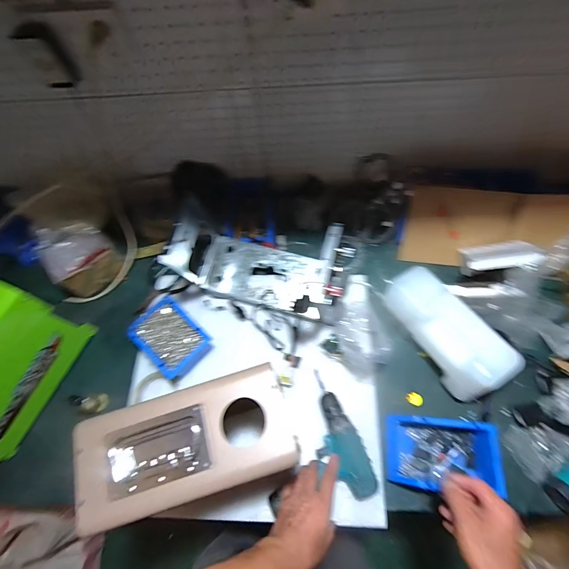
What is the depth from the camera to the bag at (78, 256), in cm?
75.1
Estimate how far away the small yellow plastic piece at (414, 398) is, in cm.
65.8
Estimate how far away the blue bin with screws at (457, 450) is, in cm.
59.7
